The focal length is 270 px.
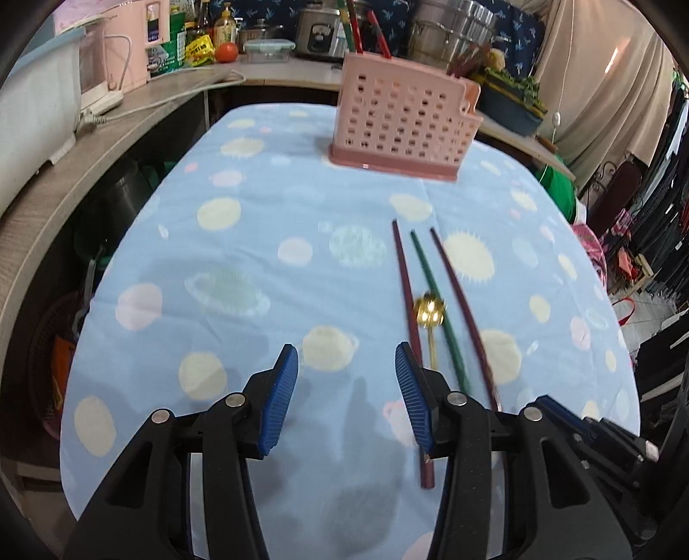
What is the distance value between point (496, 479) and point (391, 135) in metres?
0.36

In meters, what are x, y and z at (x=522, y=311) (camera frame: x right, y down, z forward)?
(0.179, 0.032, 0.224)

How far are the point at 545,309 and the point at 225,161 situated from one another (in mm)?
418

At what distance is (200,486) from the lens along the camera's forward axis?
0.11 metres

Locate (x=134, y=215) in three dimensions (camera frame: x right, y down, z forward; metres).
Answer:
(-0.416, -0.126, 0.387)

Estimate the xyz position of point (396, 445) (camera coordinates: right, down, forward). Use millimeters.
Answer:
(33, 107, 144)

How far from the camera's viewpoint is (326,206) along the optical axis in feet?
0.85

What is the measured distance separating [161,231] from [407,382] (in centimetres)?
24.5

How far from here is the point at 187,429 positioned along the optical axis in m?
0.06

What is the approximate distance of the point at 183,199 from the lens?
9.30 inches

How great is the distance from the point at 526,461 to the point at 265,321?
172 millimetres

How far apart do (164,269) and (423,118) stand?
0.31 meters

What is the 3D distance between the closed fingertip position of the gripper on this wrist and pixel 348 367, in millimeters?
48

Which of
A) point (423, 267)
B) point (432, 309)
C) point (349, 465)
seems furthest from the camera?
point (423, 267)

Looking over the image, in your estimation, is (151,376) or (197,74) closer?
(151,376)

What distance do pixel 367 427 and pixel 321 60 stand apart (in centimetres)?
92.2

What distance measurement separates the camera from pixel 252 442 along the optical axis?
61 millimetres

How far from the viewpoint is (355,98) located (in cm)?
24.4

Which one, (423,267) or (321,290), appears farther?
(423,267)

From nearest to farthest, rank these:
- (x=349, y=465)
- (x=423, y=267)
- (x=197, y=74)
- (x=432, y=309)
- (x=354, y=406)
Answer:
1. (x=349, y=465)
2. (x=354, y=406)
3. (x=432, y=309)
4. (x=423, y=267)
5. (x=197, y=74)

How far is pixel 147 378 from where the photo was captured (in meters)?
0.14

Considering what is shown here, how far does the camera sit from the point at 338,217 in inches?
9.94

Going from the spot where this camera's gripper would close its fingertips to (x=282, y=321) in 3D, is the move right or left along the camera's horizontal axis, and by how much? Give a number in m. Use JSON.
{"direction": "left", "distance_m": 0.044}

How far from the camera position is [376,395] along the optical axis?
163 mm

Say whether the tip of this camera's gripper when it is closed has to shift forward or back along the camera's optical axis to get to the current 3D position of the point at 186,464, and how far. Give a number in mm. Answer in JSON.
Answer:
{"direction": "back", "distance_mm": 73}

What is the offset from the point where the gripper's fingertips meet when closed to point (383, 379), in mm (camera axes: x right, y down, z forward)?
(26, 33, 40)

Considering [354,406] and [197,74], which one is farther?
[197,74]
